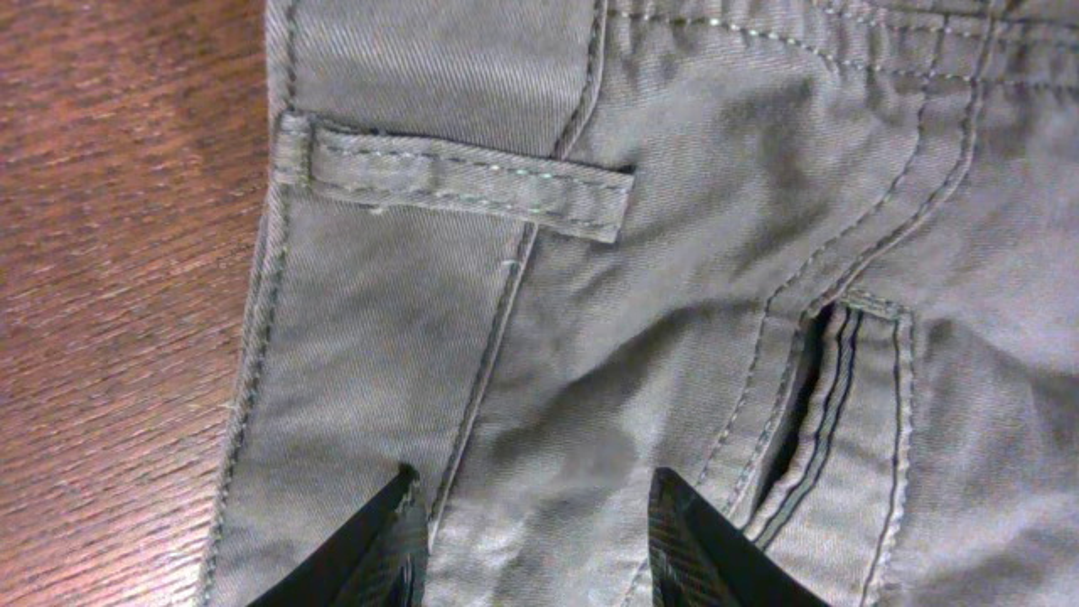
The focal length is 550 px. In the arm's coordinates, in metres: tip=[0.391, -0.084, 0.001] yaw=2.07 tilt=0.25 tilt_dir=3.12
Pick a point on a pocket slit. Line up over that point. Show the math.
Pocket slit: at (826, 413)
Where the gripper would land: (529, 461)
Error right in the picture ≈ 0.065 m
Error up in the picture ≈ 0.006 m
Picture right, in the arm's axes = (cos(yaw), sin(yaw)) = (cos(2.07), sin(2.07)) = (-0.479, 0.878)
Picture up, in the arm's axes = (-sin(yaw), cos(yaw)) = (-0.878, -0.479)
Move = error right × picture right + error up × picture up = 0.065 × (-0.479, 0.878) + 0.006 × (-0.878, -0.479) = (-0.036, 0.054) m
Target = tip + move = (0.391, -0.084) + (-0.036, 0.054) = (0.355, -0.030) m
Length of the move = √((-0.036)² + 0.054²) = 0.065 m
Lined up before the move (within 0.02 m)? 0.065 ≥ 0.02, so no
